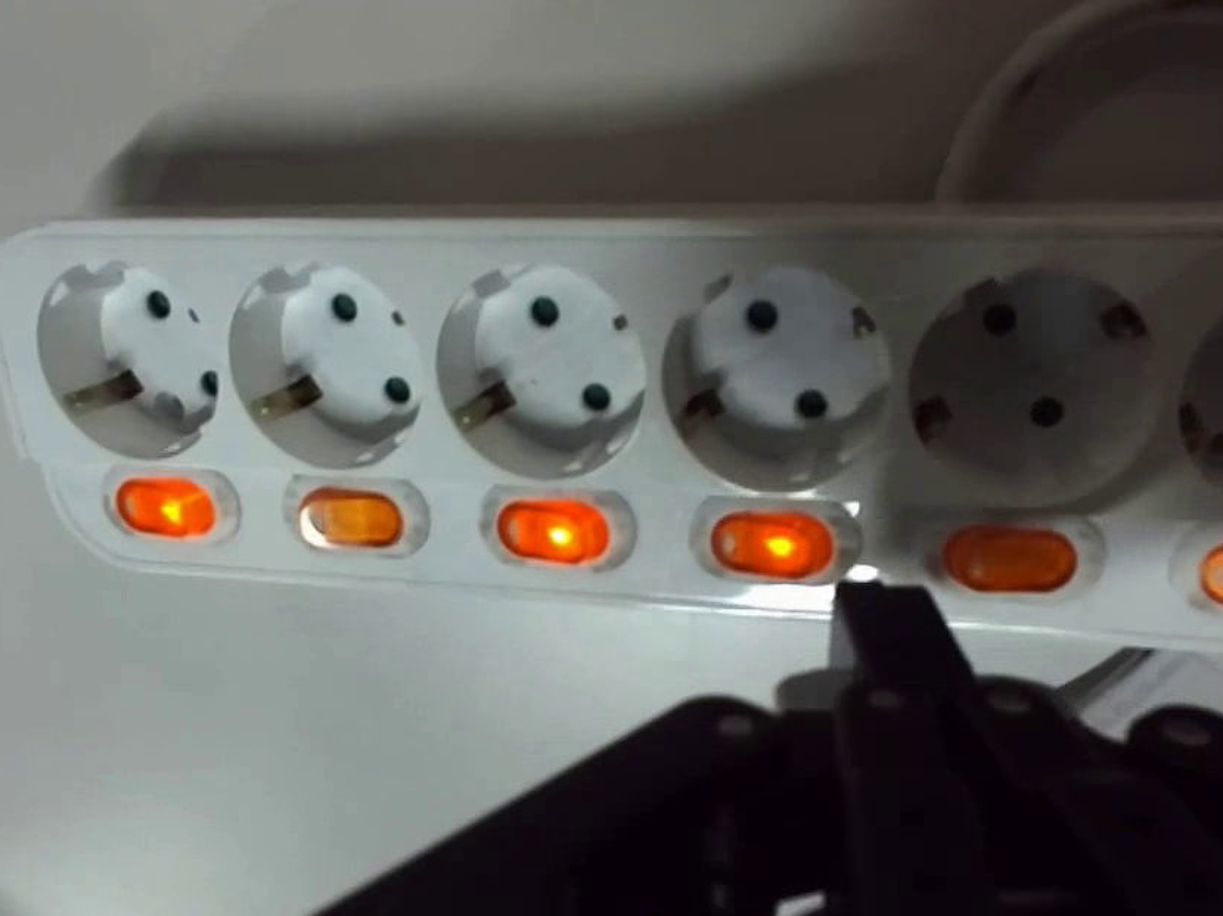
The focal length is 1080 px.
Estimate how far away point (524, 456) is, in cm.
20.7
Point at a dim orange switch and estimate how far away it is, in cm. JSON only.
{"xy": [1009, 561], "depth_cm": 18.9}
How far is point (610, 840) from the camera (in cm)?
10.0
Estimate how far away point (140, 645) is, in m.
0.283
